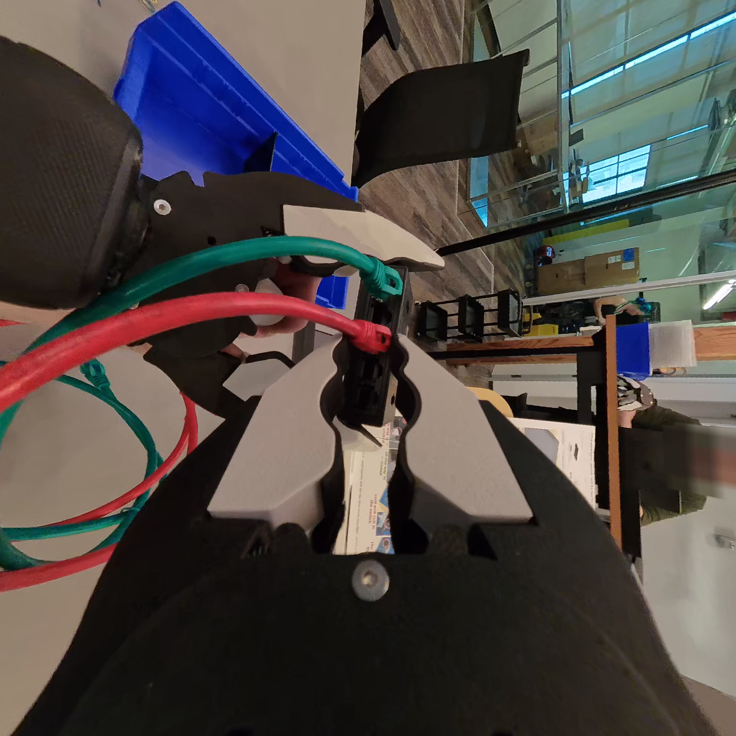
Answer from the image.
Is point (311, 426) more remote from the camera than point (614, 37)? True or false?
False
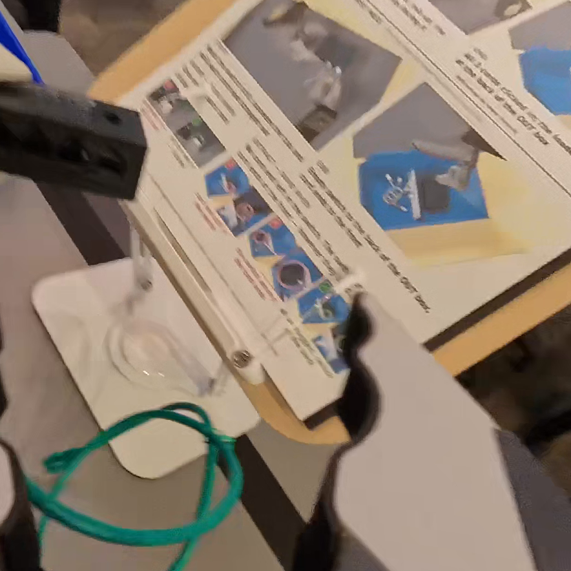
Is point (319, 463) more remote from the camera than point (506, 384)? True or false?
False
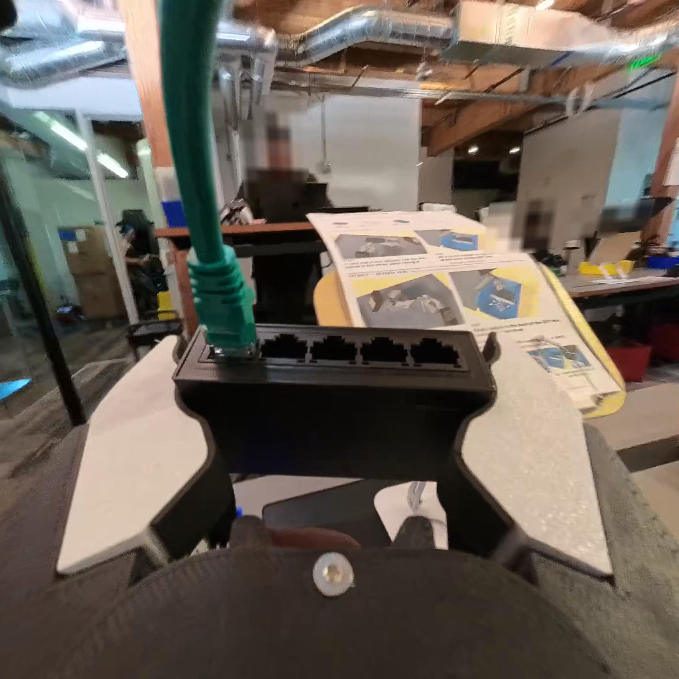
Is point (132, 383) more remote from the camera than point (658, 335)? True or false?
False
